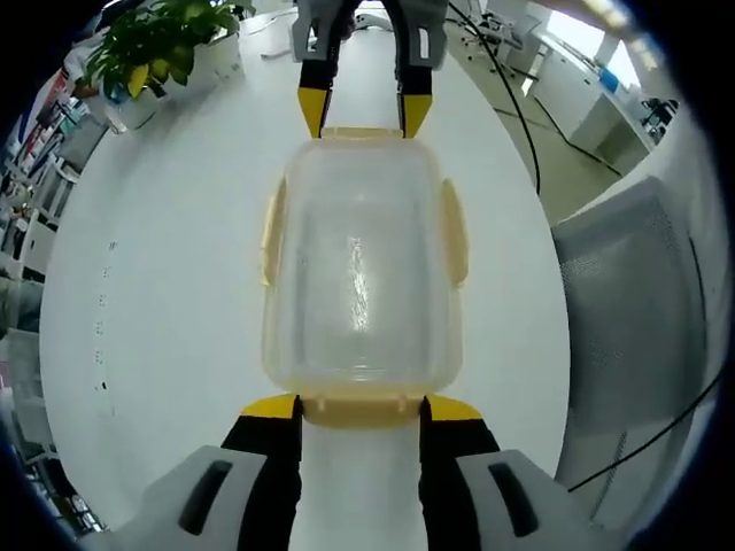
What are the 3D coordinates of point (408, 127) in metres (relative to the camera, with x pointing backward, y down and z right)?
(-0.149, -0.113, 0.032)

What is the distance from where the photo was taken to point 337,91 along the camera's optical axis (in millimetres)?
281

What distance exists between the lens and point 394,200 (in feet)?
0.695

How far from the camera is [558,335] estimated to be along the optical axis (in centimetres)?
19.0

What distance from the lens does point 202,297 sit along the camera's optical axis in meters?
0.201

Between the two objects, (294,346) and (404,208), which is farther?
(404,208)

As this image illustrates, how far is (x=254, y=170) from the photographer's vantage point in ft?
0.784

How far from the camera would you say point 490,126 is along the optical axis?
0.264m

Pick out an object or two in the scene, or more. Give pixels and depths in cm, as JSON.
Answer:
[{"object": "lidded container", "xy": [363, 276], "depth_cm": 19.4}]

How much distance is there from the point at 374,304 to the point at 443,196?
13.1 centimetres

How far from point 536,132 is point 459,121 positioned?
1.995m

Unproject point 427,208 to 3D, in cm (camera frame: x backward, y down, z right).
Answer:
(-21.3, -6.9, 5.8)

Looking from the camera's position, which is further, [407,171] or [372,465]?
[407,171]

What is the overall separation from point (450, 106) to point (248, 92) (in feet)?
1.131

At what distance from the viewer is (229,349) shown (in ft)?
0.618

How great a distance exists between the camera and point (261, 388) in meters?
0.180

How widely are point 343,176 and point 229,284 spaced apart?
0.152 m

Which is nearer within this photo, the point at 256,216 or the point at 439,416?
the point at 439,416
